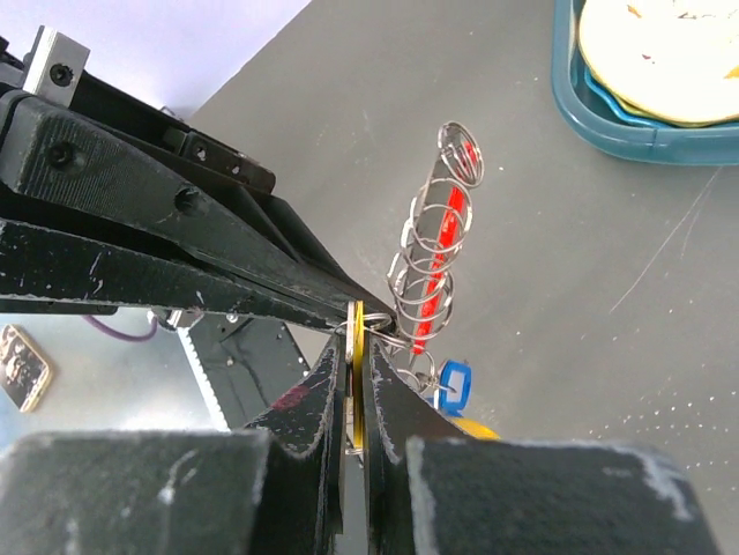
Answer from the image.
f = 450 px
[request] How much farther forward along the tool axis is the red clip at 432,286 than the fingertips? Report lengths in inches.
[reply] 0.7 inches in the pointing direction.
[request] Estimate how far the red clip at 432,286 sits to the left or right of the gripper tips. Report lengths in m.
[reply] 0.025 meters right, more or less.
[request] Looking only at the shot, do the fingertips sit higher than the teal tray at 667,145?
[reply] No.
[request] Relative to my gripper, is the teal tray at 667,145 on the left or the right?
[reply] Confirmed: right.
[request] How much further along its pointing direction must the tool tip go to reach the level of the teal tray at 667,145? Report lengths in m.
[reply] 0.205 meters from the fingertips.
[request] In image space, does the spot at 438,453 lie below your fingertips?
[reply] Yes.
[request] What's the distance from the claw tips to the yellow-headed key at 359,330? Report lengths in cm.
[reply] roughly 1.9 centimeters
